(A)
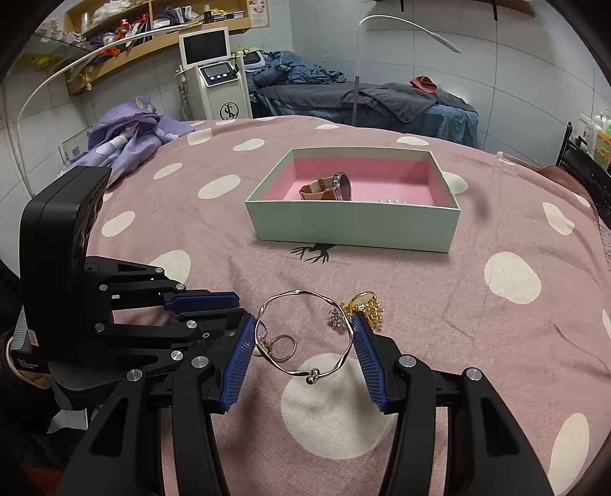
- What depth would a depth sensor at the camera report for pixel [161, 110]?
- 132.4 centimetres
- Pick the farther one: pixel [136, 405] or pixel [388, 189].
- Pixel [388, 189]
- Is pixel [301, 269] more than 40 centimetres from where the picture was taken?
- No
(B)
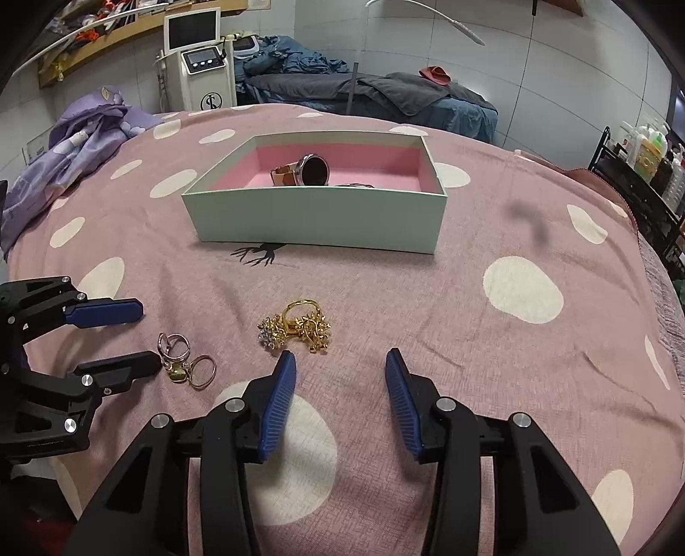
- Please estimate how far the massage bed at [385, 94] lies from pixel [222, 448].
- 95.2 centimetres
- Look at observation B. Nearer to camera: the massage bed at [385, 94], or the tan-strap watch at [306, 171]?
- The tan-strap watch
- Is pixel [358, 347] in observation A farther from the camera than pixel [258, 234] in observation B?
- No
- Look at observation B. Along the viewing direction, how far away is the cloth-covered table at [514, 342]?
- 12.7 centimetres
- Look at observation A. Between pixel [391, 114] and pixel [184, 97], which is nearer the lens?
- Pixel [391, 114]
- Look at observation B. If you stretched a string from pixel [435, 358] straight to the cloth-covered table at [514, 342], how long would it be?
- 5.3 centimetres
